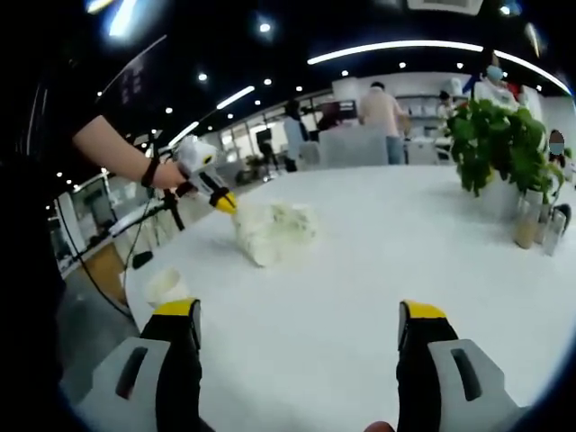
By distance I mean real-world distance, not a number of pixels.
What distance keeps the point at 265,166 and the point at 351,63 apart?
11.841 feet

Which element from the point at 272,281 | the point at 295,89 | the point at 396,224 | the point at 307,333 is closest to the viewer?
the point at 307,333

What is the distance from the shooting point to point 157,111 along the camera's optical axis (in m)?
3.135

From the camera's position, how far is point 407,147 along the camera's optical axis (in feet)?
7.364

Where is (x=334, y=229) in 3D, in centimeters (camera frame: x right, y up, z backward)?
(8.8, -2.6, -45.2)

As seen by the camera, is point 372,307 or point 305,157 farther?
point 305,157

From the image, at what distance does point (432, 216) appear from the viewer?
39.0cm

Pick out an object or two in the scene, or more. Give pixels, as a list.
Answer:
- plant [499, 144]

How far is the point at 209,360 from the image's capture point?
0.184m

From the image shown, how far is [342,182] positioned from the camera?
0.834 m

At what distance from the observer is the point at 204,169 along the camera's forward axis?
15.12 inches

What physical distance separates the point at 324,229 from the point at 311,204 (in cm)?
19.8

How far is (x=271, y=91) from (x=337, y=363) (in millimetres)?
5900

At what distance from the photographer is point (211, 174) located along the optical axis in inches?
15.93

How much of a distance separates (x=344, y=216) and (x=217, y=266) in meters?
0.349

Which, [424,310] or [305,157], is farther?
[305,157]

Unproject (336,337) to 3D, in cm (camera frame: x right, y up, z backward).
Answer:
(4.7, -14.5, -19.9)

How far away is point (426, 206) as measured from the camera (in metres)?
0.445
